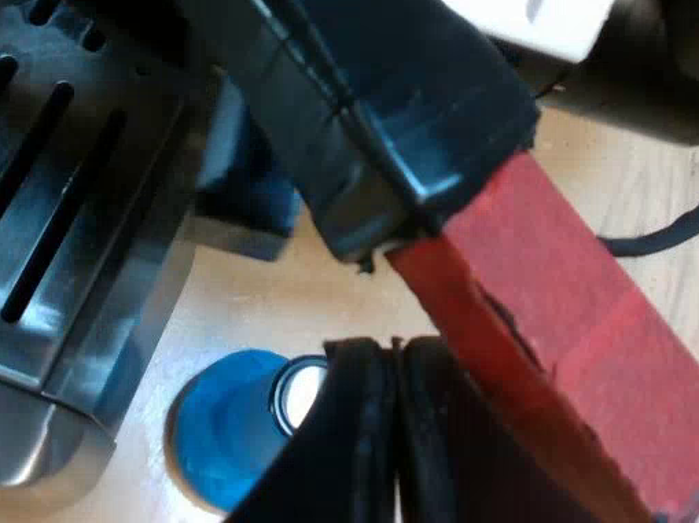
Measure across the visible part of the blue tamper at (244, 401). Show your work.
Actual span ≈ 4.9 cm
Edges: (182, 485), (280, 354)
Apparent span = √((280 - 182)² + (485 - 354)²) = 164 px
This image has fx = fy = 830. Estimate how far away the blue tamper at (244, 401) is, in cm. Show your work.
Depth = focal length · actual span / apparent span = 830 · 4.9 / 164 = 24.8 cm
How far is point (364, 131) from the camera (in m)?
0.104
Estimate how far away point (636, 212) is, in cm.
36.8
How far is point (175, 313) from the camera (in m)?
0.274
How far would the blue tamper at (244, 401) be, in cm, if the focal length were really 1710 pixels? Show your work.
Depth = focal length · actual span / apparent span = 1710 · 4.9 / 164 = 51.1 cm
